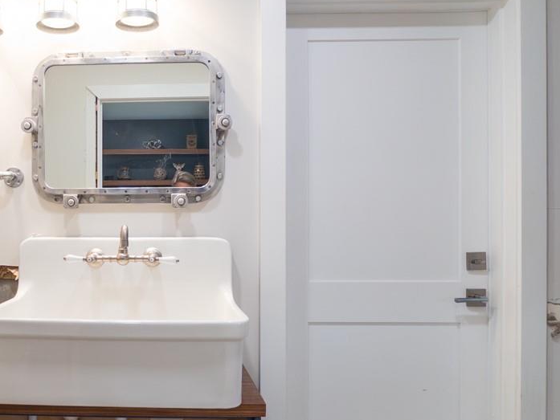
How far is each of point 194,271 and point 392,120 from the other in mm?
848

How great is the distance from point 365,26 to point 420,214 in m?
0.66

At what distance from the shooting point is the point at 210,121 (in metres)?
1.65

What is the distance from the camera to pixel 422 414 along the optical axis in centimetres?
194

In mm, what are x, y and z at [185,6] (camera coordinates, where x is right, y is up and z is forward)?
(-315, 646, 1676)

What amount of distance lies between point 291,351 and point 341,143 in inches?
28.4

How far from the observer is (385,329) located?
192cm

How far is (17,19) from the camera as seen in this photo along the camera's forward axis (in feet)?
5.09

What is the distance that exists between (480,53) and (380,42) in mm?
334

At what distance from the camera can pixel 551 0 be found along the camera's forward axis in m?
1.93

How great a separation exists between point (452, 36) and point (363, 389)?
1.22 meters

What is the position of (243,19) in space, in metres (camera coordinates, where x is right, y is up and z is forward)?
(-0.14, 0.60, 1.72)

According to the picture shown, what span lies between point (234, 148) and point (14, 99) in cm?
72

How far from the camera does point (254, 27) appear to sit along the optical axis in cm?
173

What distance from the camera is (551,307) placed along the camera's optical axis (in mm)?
1889

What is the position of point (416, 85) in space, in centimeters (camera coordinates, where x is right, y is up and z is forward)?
(41, 41, 196)

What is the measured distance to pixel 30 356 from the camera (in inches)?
44.1

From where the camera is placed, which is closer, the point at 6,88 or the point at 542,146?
the point at 6,88

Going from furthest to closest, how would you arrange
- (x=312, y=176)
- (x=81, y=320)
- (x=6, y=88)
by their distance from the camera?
1. (x=312, y=176)
2. (x=6, y=88)
3. (x=81, y=320)

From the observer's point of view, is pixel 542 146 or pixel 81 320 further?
pixel 542 146

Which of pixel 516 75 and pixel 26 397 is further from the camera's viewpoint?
pixel 516 75

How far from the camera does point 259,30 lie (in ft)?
5.63

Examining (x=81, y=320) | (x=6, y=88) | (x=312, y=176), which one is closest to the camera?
(x=81, y=320)
